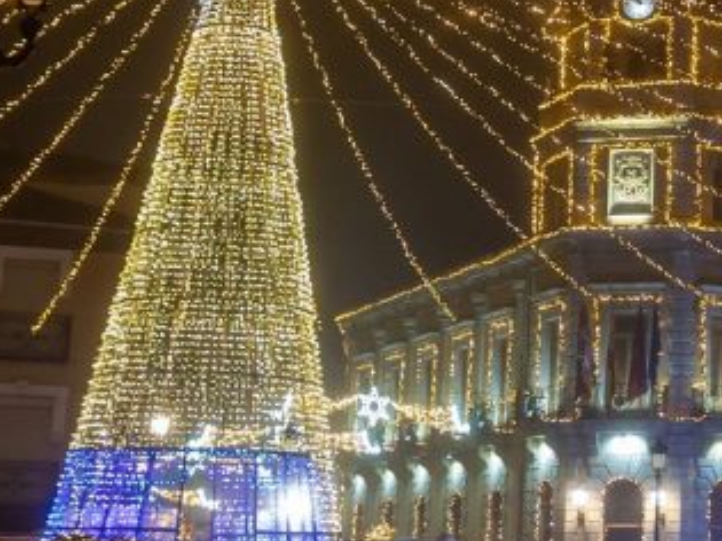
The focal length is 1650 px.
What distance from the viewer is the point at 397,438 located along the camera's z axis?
1832 inches

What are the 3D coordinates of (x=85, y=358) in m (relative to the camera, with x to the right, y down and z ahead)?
(-5.18, 1.66, 30.94)

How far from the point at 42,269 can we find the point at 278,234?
560 inches

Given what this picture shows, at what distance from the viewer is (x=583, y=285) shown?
3646cm

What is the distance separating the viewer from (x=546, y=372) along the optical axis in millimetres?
37537

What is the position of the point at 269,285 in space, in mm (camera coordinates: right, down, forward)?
(-982, 159, 17670)

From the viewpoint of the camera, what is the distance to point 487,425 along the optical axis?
3970cm

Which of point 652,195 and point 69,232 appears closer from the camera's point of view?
point 69,232

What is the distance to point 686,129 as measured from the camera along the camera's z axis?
37.0 metres

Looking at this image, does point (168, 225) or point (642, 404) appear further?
point (642, 404)

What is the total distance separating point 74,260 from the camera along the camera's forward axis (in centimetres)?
3119

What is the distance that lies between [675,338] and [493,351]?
5967mm

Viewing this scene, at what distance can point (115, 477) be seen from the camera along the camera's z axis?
17.7 metres

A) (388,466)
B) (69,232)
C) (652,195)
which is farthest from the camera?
(388,466)

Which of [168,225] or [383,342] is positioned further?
[383,342]

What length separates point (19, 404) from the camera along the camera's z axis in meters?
30.5

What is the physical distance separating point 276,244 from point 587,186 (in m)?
20.8

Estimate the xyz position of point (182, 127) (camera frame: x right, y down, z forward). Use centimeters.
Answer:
(-195, -156, 1796)

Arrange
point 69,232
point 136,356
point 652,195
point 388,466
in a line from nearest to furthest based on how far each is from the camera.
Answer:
point 136,356 < point 69,232 < point 652,195 < point 388,466

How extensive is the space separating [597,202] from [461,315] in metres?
6.72

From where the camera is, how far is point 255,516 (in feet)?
58.3

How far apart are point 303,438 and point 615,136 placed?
2125 cm

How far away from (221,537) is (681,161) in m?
22.0
